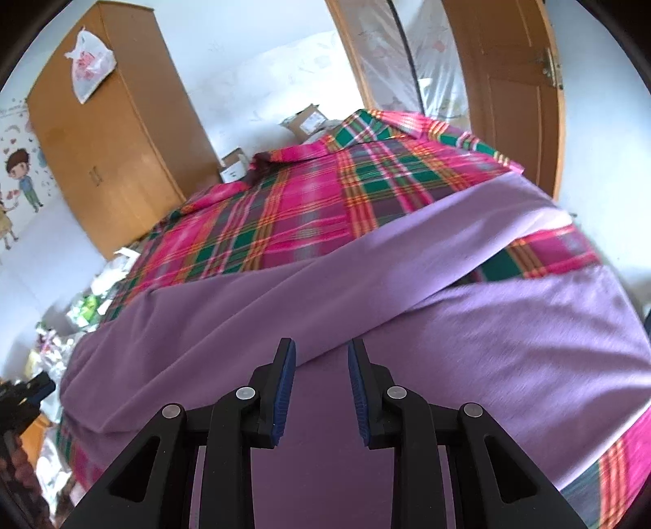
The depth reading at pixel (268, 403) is 7.2 cm.
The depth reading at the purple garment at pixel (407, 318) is 16.1 cm.
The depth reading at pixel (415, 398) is 7.2 cm.
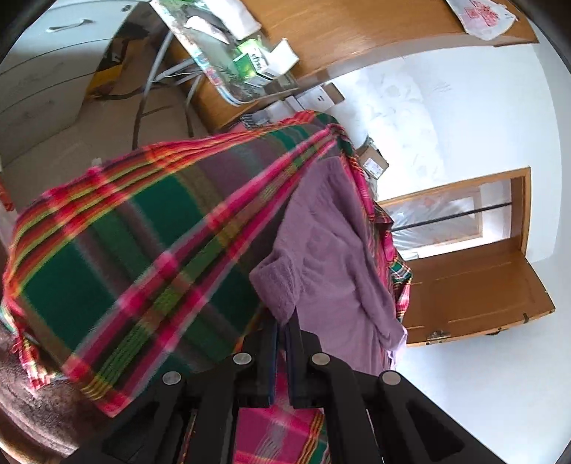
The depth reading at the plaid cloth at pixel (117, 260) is 8.7 cm.
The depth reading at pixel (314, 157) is 34.8 cm.
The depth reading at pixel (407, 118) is 121.2 cm.
